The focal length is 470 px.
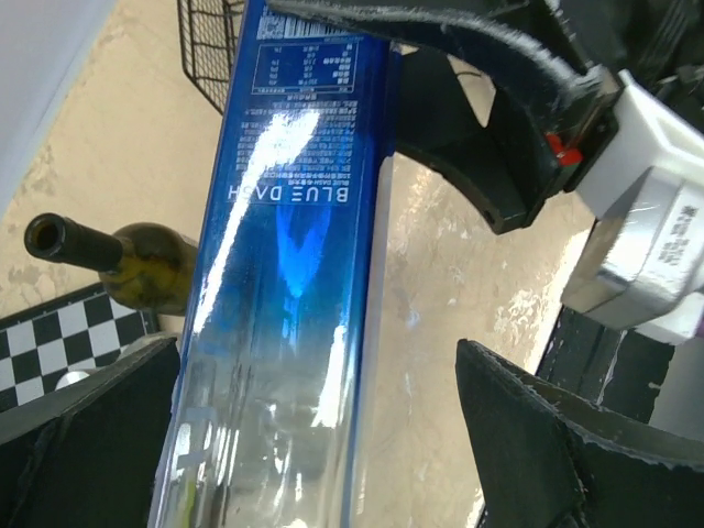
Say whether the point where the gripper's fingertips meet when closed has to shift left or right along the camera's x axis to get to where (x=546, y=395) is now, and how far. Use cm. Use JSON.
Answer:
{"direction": "right", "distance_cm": 5.1}

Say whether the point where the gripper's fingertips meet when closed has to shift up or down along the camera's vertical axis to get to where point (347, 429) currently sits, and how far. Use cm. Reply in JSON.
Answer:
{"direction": "down", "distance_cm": 2.3}

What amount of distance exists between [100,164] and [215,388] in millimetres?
587

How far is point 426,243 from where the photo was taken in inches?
21.40

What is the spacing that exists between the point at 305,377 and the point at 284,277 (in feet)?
0.106

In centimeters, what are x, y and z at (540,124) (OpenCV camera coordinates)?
(6.0, -4.4, 15.2)

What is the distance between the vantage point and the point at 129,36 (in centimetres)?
65.5

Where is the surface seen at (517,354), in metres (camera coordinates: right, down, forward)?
(0.177, 0.097, 0.508)

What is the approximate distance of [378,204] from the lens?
163mm

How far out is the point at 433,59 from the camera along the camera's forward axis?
237 mm

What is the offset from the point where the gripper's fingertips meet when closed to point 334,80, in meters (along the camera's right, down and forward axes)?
(0.005, -0.090, 0.020)

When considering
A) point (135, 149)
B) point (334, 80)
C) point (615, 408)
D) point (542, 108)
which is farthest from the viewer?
point (135, 149)

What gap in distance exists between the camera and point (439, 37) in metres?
0.158

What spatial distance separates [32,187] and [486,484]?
2.347ft

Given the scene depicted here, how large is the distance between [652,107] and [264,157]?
123 mm

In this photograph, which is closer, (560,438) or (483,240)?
(560,438)

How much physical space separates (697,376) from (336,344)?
19.26 inches

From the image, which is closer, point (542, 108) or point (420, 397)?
point (542, 108)

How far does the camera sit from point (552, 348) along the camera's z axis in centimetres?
50.2

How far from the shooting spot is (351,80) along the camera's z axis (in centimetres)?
16.7

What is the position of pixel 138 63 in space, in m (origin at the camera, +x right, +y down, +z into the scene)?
(-0.296, -0.277, 0.644)

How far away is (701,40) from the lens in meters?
0.181

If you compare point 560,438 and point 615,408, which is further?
point 615,408

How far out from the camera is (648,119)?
5.58 inches

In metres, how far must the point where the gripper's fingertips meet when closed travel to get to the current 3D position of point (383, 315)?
0.391

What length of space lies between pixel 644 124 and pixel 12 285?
71.3cm

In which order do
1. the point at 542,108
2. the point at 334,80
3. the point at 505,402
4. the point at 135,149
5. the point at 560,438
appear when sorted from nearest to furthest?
the point at 560,438 < the point at 505,402 < the point at 542,108 < the point at 334,80 < the point at 135,149
